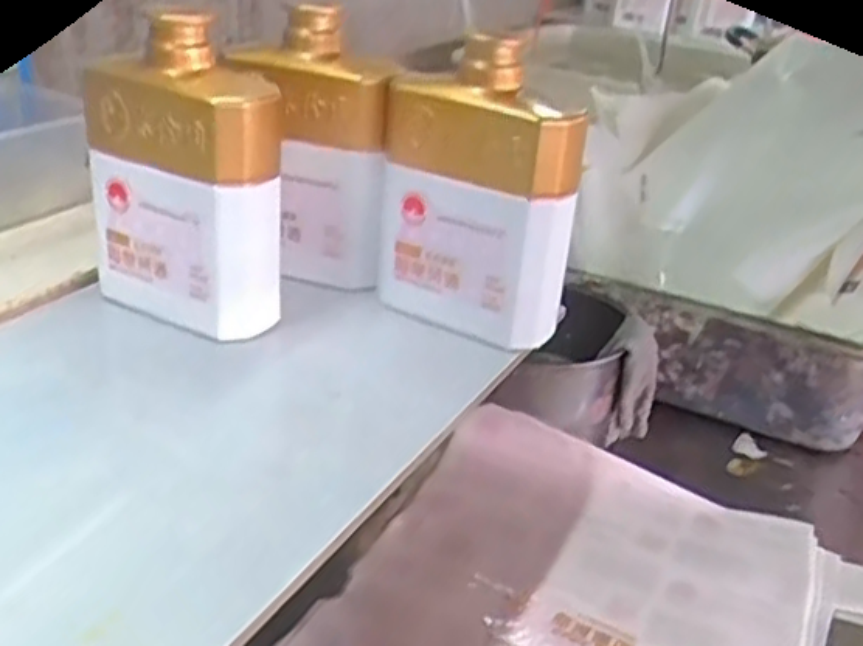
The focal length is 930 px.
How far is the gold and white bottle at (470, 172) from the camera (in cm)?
52.9
